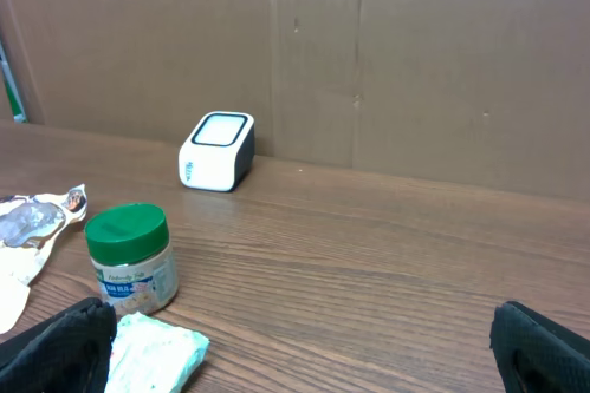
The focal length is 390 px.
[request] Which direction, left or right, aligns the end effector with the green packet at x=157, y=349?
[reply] left
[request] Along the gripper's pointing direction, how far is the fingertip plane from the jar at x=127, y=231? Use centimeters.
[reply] 19.9cm
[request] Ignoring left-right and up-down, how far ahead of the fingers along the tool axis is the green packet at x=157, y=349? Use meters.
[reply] 0.125m
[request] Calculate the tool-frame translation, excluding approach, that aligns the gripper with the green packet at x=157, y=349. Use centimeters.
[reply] left 11.0cm, down 15.4cm
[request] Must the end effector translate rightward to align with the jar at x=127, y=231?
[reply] no
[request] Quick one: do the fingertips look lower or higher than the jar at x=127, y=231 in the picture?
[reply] lower
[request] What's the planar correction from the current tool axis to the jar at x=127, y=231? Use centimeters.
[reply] left 15.5cm, down 10.2cm
